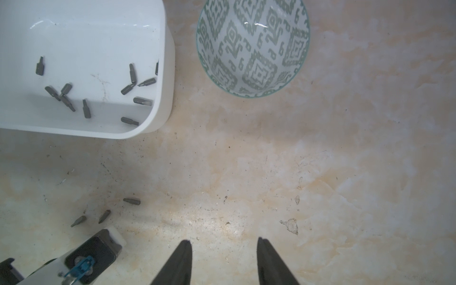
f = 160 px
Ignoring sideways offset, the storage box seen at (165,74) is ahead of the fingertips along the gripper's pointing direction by 13.4 centimeters.
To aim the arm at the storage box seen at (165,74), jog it 7.3 centimeters left and 7.7 centimeters up.
